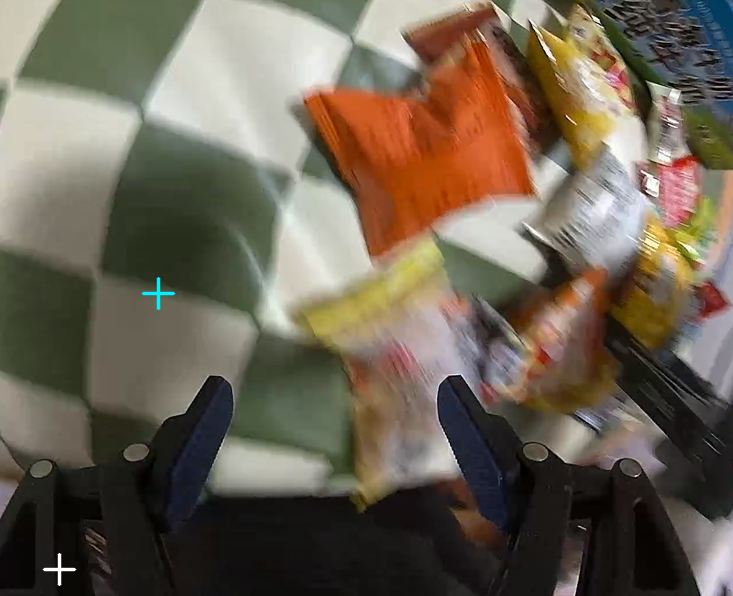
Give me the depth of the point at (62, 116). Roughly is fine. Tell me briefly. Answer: 4 inches.
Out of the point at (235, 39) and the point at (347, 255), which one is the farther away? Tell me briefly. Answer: The point at (347, 255) sits farther back.
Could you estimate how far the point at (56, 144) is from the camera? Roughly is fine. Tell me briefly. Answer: The point at (56, 144) sits about 4 inches away.
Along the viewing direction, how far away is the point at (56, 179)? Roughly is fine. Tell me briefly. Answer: Its depth is about 4 inches.
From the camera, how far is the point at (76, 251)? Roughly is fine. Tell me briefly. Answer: The depth is 5 inches.
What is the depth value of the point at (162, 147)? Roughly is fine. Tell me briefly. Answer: I'd estimate 5 inches.
